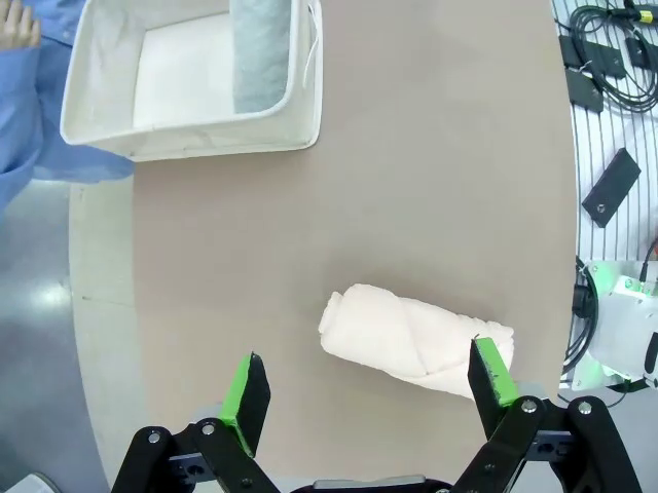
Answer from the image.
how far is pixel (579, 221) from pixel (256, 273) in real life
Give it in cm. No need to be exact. It comes to 53cm.
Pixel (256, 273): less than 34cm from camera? nope
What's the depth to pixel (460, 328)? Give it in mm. About 380mm.
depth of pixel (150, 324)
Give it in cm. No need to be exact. That's 48cm.
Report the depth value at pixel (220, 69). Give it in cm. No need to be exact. Estimated at 44cm.
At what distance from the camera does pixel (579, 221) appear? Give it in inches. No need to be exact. The depth is 21in.
